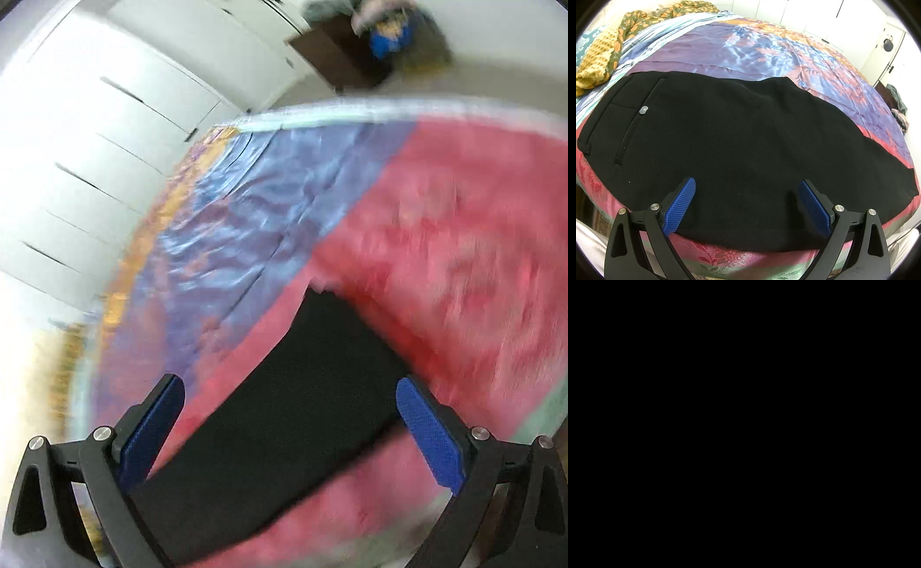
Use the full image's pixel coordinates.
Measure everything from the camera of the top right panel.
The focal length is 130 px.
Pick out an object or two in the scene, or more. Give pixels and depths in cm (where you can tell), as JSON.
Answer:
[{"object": "yellow knit cloth", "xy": [595, 62]}, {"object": "floral garment", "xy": [640, 19]}, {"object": "colourful bedspread", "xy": [748, 49], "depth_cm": 33.1}]

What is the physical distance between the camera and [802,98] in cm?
19.3

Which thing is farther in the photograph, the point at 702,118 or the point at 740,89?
the point at 740,89

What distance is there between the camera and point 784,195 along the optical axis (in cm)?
11.3

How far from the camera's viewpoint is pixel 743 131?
0.461 ft

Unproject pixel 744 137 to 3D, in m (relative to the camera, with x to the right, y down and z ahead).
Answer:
(-0.003, -0.006, 0.137)

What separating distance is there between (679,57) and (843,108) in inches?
17.21

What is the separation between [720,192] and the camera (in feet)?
0.346

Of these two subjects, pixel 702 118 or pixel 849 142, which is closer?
pixel 702 118

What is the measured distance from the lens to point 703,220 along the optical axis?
8.9 centimetres

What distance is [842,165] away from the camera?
141mm

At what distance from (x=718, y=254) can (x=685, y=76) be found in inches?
8.34

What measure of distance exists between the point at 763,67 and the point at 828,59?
0.541 m

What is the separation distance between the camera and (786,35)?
2.172 feet

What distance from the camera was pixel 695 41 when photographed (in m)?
0.316

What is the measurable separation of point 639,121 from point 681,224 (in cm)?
11.9

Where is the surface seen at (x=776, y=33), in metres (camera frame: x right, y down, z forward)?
(0.186, -0.680, 0.606)

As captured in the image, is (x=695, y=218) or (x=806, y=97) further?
(x=806, y=97)
